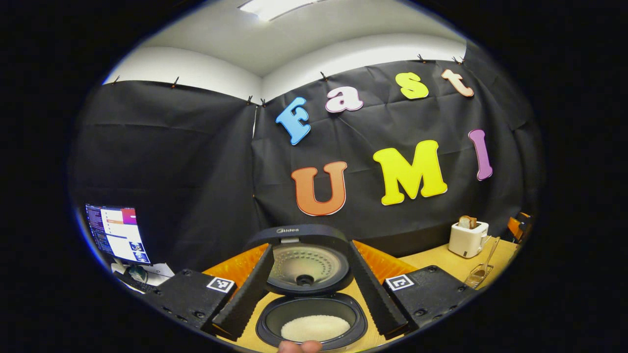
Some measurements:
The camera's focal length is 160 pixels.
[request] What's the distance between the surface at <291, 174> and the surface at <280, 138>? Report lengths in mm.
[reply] 316
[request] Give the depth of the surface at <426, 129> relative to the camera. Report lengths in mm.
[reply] 567
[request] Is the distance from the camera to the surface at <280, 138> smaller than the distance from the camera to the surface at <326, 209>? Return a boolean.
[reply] False
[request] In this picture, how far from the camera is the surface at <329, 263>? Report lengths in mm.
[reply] 258
